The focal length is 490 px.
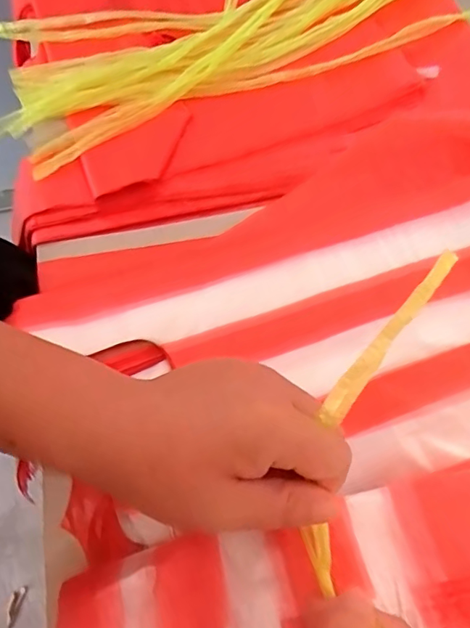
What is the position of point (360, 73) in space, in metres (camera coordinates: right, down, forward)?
(0.127, -0.243, 0.490)

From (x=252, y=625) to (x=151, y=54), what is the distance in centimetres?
47.7

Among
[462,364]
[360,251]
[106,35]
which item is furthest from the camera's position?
[106,35]

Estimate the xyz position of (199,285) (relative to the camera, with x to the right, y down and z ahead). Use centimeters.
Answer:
(-2.7, -2.2, 36.8)

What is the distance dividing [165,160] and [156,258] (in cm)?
10.4

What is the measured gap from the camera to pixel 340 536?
280 mm

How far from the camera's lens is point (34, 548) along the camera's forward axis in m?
0.71

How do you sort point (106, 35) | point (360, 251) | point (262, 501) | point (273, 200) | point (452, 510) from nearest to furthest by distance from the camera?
point (262, 501), point (452, 510), point (360, 251), point (273, 200), point (106, 35)

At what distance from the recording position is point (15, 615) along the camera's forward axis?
684 millimetres

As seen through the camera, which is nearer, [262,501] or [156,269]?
[262,501]

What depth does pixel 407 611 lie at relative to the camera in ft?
0.85

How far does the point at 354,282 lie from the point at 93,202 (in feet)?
0.77

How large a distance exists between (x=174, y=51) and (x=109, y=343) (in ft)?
1.03

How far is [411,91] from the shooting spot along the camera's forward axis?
0.48m

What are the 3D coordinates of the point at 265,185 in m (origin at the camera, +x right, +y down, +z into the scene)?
(0.027, -0.118, 0.448)

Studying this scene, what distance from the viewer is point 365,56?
0.49 meters

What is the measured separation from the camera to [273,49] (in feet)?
1.65

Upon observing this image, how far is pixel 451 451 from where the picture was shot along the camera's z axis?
0.33m

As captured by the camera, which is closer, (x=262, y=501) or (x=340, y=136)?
(x=262, y=501)

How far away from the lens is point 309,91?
485 millimetres

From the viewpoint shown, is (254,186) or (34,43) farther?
(34,43)

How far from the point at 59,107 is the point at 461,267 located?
1.233ft

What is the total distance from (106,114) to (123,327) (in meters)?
0.22
